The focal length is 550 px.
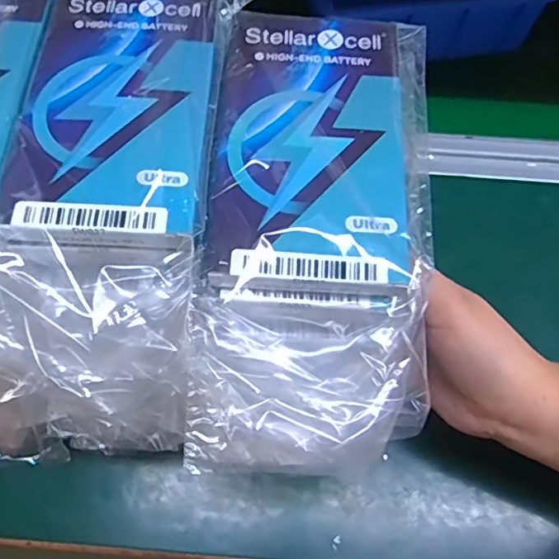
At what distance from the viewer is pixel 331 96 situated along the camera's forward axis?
0.243 meters

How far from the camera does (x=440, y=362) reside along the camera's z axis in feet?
0.952

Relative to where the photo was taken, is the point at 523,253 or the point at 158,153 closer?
the point at 158,153

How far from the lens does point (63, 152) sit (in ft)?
0.734

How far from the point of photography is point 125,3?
10.33 inches

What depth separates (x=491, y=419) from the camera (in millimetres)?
284

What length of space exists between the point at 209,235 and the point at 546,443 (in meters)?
0.204

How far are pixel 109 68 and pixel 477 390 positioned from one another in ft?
0.766

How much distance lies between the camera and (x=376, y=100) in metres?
0.245

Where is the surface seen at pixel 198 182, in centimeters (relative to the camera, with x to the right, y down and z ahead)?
(-3.3, -3.9, 22.2)

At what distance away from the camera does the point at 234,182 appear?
225mm

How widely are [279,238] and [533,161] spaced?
1.121 ft

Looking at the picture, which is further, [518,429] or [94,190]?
[518,429]

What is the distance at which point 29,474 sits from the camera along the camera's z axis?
338mm

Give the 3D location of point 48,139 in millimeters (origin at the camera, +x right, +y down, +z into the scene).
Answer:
(-95, -57, 226)

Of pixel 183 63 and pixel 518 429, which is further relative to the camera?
pixel 518 429

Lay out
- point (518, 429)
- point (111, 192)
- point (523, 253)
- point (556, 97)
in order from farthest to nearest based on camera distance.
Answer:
point (556, 97) > point (523, 253) > point (518, 429) > point (111, 192)

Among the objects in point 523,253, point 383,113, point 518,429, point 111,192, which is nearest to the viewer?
point 111,192

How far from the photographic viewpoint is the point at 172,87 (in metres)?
0.240

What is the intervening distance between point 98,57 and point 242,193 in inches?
3.76

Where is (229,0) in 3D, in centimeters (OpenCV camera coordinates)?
(-2.4, -13.2, 26.6)

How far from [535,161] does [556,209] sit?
4.8cm
